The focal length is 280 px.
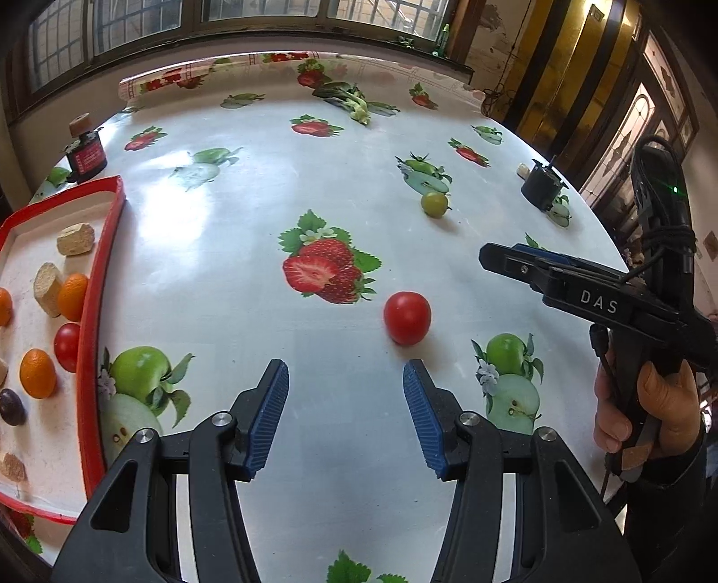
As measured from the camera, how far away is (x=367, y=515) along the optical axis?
11.7cm

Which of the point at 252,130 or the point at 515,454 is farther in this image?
the point at 252,130

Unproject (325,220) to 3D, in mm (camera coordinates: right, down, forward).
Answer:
(-17, -63, 234)

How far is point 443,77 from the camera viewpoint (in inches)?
19.46

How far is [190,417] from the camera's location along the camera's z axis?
0.13m

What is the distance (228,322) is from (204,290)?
0.03 metres

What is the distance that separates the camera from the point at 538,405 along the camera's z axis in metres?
0.17

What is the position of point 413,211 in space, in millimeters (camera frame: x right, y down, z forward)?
(68, -83, 264)

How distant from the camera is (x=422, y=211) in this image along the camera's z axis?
268 mm

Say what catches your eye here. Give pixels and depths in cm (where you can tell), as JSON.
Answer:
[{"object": "small red tomato", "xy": [67, 346]}, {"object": "red-rimmed tray", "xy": [97, 287]}, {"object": "cork lid", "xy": [80, 125]}, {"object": "dark grape", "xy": [11, 406]}, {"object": "green fruit", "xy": [434, 204], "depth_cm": 25.4}]

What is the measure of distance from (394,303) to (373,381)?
5.0 centimetres

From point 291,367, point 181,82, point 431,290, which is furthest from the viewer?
point 181,82

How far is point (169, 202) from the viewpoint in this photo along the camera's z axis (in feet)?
0.72

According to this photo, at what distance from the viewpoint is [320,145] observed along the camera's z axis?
0.31 meters

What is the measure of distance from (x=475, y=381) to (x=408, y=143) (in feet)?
1.13

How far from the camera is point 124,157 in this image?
261 millimetres

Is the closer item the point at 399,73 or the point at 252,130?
the point at 252,130

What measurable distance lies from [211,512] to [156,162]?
36.6 cm
